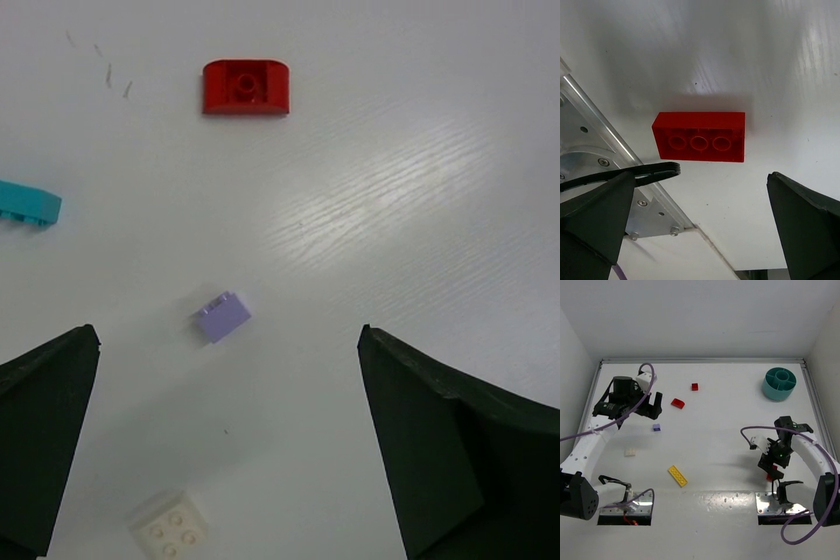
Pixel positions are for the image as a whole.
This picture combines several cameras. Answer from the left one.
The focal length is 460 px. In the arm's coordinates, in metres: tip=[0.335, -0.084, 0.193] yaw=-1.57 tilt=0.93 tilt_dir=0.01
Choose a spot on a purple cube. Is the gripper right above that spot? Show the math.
Purple cube: at (222, 316)
Where the gripper would land: (237, 322)
Gap right in the picture ~ -0.011 m
Gap up in the picture ~ 0.004 m
Picture right, in the arm's axes = (cos(yaw), sin(yaw)) = (cos(-1.57), sin(-1.57)) = (0.001, -1.000)
Picture up, in the arm's axes = (-sin(yaw), cos(yaw)) = (1.000, 0.001)
Move = gap right * picture right + gap up * picture up = -0.011 * (0.001, -1.000) + 0.004 * (1.000, 0.001) = (0.004, 0.011) m
New position = tip + move = (0.335, -0.084) + (0.004, 0.011) = (0.339, -0.073) m
Distance to move = sqrt(0.004**2 + 0.011**2) = 0.012 m
Lined up (within 0.02 m)? 0.012 < 0.02, so yes
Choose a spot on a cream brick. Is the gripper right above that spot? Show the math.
Cream brick: at (171, 527)
Where the gripper would land: (237, 322)
Gap right in the picture ~ -0.048 m
Gap up in the picture ~ -0.143 m
Picture right, in the arm's axes = (cos(yaw), sin(yaw)) = (cos(-1.57), sin(-1.57)) = (0.001, -1.000)
Picture up, in the arm's axes = (-sin(yaw), cos(yaw)) = (1.000, 0.001)
Move = gap right * picture right + gap up * picture up = -0.048 * (0.001, -1.000) + (-0.143) * (1.000, 0.001) = (-0.143, 0.048) m
New position = tip + move = (0.335, -0.084) + (-0.143, 0.048) = (0.192, -0.036) m
Distance to move = sqrt((-0.143)**2 + 0.048**2) = 0.151 m
Lined up (within 0.02 m)? 0.151 >= 0.02, so no
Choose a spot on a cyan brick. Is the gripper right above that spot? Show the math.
Cyan brick: at (4, 198)
Where the gripper would land: (237, 322)
Gap right in the picture ~ -0.156 m
Gap up in the picture ~ 0.083 m
Picture right, in the arm's axes = (cos(yaw), sin(yaw)) = (cos(-1.57), sin(-1.57)) = (0.001, -1.000)
Picture up, in the arm's axes = (-sin(yaw), cos(yaw)) = (1.000, 0.001)
Move = gap right * picture right + gap up * picture up = -0.156 * (0.001, -1.000) + 0.083 * (1.000, 0.001) = (0.083, 0.156) m
New position = tip + move = (0.335, -0.084) + (0.083, 0.156) = (0.418, 0.072) m
Distance to move = sqrt(0.083**2 + 0.156**2) = 0.177 m
Lined up (within 0.02 m)? 0.177 >= 0.02, so no
